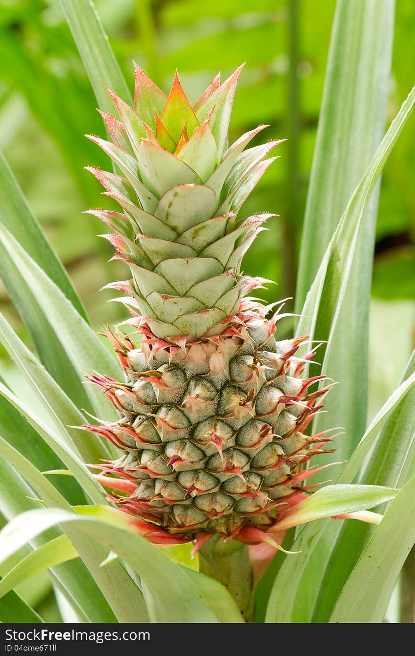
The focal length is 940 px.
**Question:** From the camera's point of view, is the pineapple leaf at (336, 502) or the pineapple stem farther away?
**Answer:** The pineapple stem

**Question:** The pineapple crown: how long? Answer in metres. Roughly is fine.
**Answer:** ~0.14 meters

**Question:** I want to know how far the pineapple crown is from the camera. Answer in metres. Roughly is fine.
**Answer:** ~0.47 meters

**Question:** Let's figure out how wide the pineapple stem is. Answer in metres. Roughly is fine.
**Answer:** ~0.02 meters

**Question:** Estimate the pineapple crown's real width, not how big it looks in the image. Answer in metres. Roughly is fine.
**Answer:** ~0.09 meters

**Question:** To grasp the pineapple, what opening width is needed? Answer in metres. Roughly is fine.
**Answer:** ~0.10 meters

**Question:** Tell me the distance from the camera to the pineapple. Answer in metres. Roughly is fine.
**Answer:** ~0.48 meters

